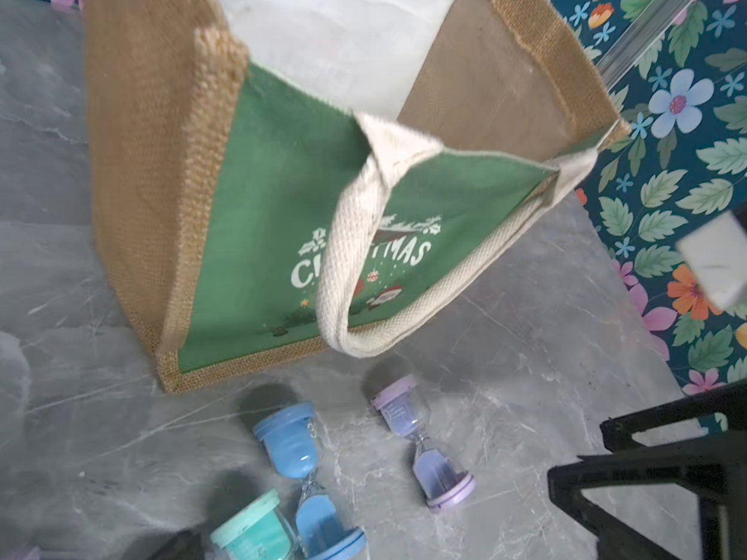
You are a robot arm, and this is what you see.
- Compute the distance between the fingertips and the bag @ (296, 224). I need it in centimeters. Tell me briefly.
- Approximately 15.0 cm.
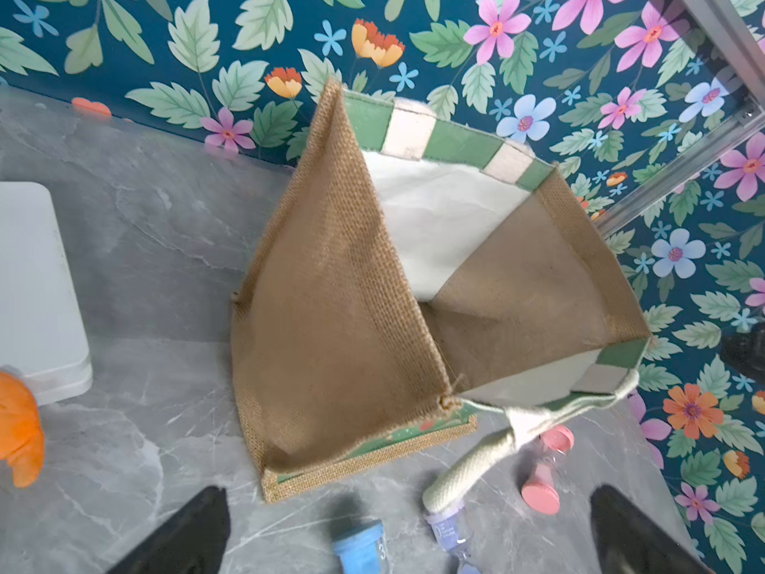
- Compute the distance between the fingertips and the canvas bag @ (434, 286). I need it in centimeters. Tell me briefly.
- Approximately 38.5 cm.
